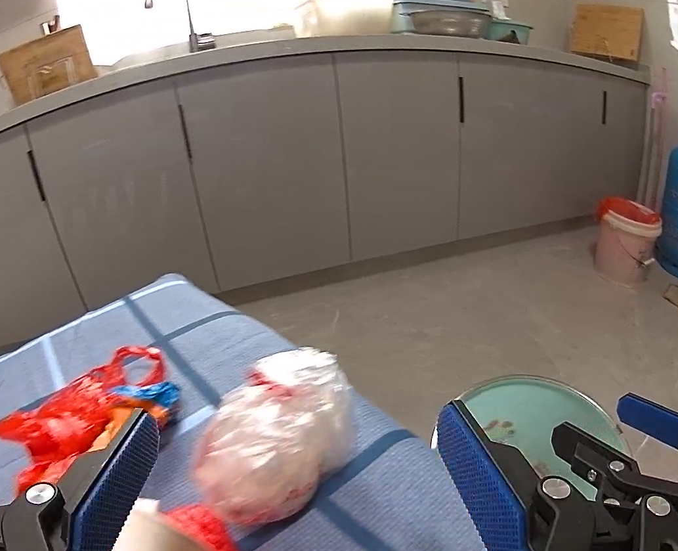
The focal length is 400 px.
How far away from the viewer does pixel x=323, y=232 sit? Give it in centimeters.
Around 122.7 centimeters.
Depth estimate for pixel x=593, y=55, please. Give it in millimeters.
I'd say 1563 millimeters.
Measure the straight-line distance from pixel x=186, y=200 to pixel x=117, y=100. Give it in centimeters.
Roughly 34.0 centimeters.
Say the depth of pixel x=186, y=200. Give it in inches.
I'd estimate 40.8 inches.
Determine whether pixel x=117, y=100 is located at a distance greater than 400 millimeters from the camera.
Yep
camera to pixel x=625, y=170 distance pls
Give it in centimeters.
156.9 centimeters, roughly.
